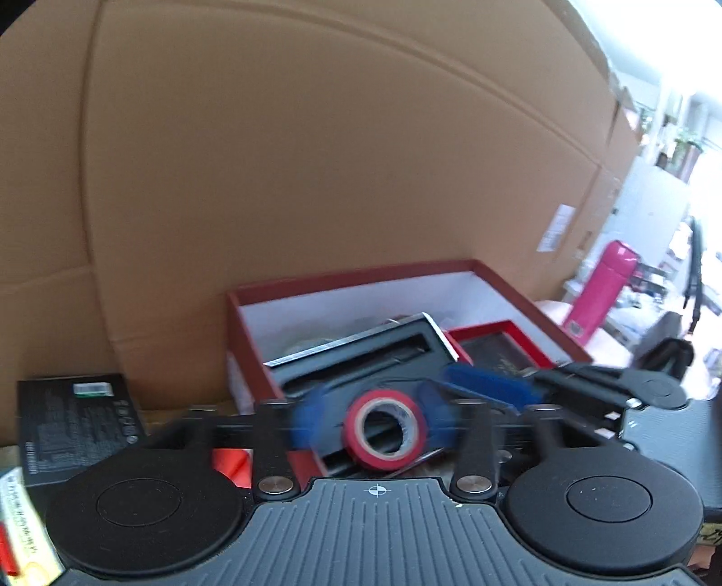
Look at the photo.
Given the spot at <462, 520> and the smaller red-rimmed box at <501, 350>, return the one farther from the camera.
The smaller red-rimmed box at <501, 350>.
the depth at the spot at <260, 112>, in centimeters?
16.1 cm.
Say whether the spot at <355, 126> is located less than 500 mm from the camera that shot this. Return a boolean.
True
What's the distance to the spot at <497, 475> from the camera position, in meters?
0.061 m.
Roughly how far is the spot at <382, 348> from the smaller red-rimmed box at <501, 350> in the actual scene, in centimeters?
15.9 cm.
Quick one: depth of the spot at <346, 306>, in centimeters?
29.4 cm.
